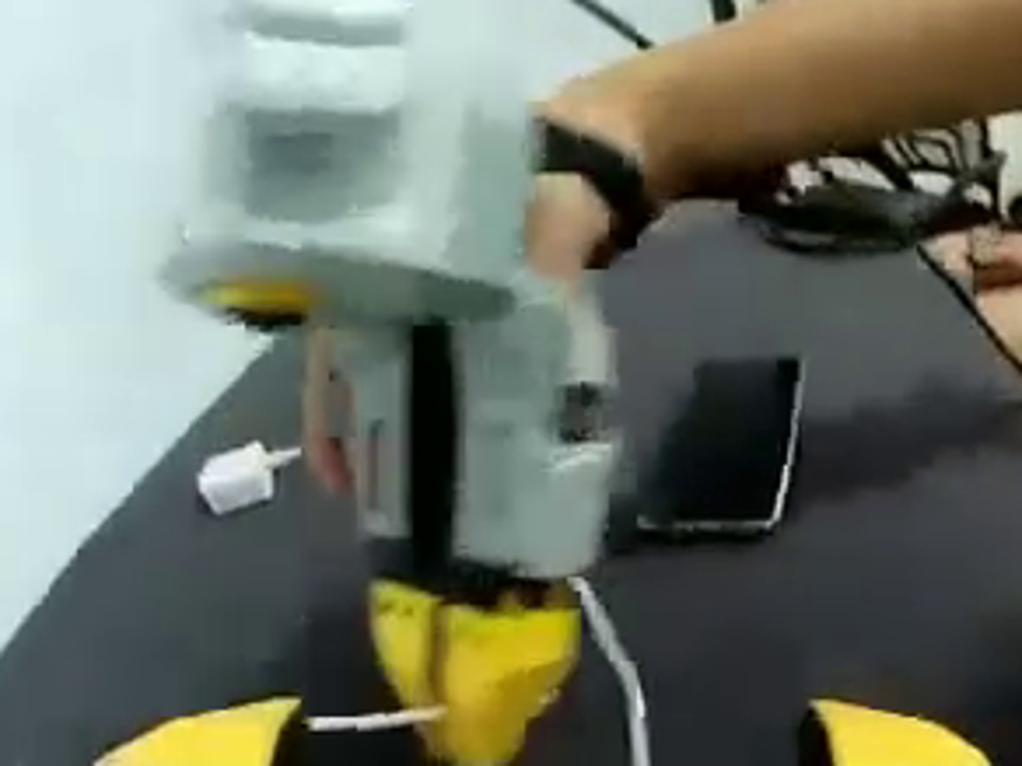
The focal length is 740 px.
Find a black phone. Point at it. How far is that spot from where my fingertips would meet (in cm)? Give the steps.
Where the fingertips would meet: pixel (523, 668), depth ≈ 12.4 cm
Black phone: pixel (722, 442), depth ≈ 41.3 cm
Ahead = object depth - fingertip depth = 41.3 - 12.4 = 28.9 cm
Right of the fingertips ≈ 10.8 cm
Down from the fingertips ≈ -1.7 cm
Straight-line distance = sqrt(ahead^2 + right^2 + down^2) = sqrt(28.9^2 + 10.8^2 + (-1.7)^2) = 30.9 cm
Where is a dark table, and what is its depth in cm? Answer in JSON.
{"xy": [946, 592], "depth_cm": 27.2}
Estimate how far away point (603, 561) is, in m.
0.360
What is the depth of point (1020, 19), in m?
0.207
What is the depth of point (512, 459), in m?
0.168
